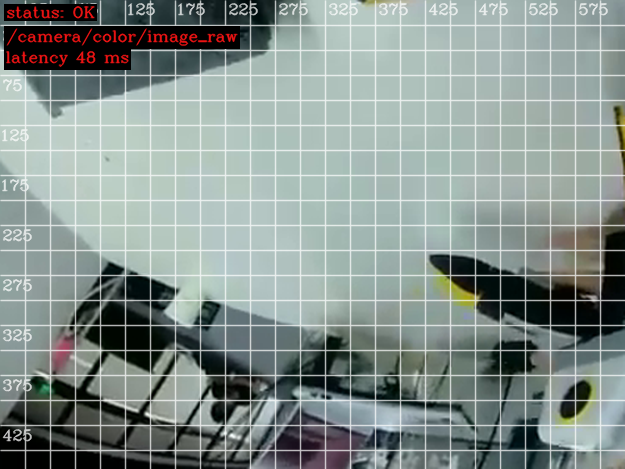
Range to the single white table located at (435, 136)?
20.8 cm

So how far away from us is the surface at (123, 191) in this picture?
45.3 cm

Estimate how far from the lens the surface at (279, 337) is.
271.5 cm

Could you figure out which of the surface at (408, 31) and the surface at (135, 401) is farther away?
The surface at (135, 401)

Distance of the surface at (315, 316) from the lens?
61.4 cm

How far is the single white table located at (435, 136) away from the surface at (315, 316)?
45.7 cm

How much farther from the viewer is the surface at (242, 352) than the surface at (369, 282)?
195.8 cm

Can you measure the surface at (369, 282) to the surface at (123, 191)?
35.4 cm

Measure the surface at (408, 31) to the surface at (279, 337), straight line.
272.7 cm

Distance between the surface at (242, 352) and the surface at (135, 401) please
245.2 cm

